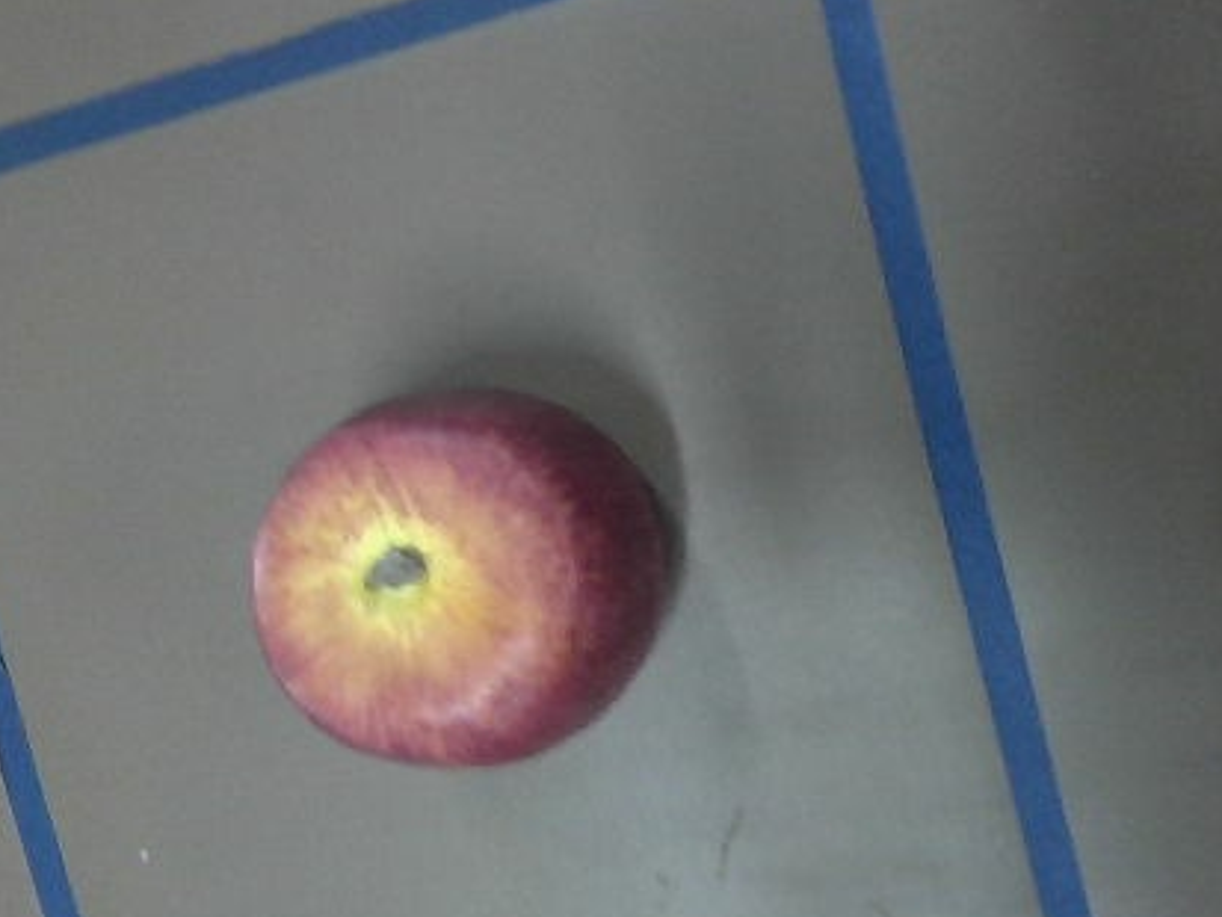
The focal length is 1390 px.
Measured from the camera, the apple @ (466, 551) is twenty-six centimetres away.
A gripper closing on the apple @ (466, 551) needs an opening of about eight centimetres.
